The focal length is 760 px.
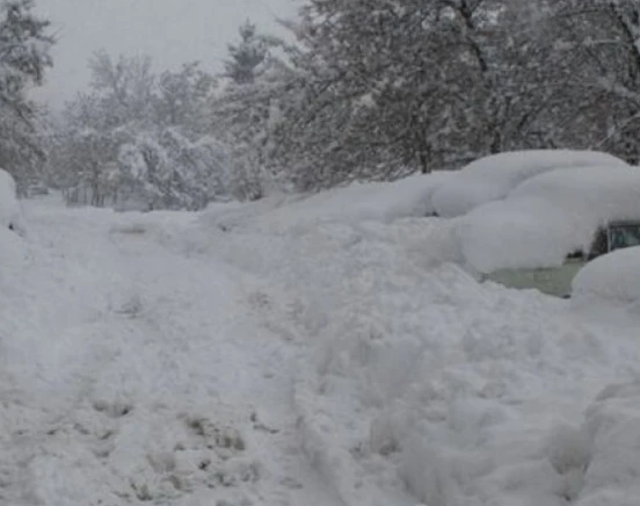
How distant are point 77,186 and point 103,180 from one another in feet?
25.9

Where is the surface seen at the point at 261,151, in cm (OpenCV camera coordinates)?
(-171, -296, 2205)

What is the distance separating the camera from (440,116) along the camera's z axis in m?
20.6

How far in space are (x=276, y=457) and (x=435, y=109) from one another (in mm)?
16776

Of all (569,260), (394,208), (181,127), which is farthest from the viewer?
(181,127)

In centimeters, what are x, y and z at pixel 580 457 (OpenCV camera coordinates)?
(134, 105, 390)

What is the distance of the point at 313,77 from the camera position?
2086 cm

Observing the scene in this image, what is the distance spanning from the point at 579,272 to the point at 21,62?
24.6m

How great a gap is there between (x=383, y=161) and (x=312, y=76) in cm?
365

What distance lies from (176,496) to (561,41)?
14948mm

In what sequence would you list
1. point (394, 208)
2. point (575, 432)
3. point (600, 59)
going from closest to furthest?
point (575, 432)
point (394, 208)
point (600, 59)

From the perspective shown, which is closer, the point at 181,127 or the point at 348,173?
the point at 348,173

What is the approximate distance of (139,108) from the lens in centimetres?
6515

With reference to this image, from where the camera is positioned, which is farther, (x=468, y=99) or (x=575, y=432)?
(x=468, y=99)

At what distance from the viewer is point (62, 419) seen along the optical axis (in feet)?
18.9

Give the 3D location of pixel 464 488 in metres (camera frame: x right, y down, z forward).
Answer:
(0.78, 1.27, 4.09)

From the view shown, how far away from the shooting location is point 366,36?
1996 cm

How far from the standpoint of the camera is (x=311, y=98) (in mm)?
21030

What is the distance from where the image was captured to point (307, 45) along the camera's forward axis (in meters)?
22.7

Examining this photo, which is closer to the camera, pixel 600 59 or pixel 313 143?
pixel 600 59

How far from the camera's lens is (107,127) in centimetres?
6139

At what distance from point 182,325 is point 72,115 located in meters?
68.5

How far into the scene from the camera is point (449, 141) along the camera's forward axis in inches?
829
